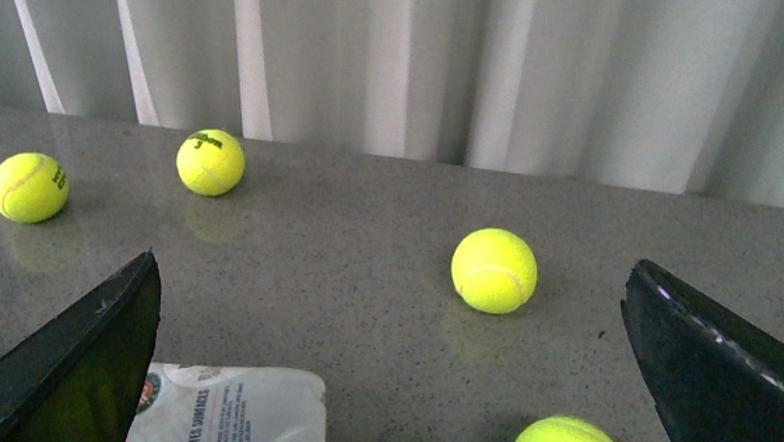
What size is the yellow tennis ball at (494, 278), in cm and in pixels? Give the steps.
Physical span ≈ 6.7 cm
Edge pixels: (494, 228), (494, 314)
Span in the image = 314 - 228 = 86 px
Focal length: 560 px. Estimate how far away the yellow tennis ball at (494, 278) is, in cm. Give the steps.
Distance = focal length · physical span / span in the image = 560 · 6.7 / 86 = 43.6 cm
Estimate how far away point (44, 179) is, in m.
0.526
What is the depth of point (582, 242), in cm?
54.1
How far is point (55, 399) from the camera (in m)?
0.070
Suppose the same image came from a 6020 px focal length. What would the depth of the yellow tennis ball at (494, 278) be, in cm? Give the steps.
Distance = focal length · physical span / span in the image = 6020 · 6.7 / 86 = 469.0 cm
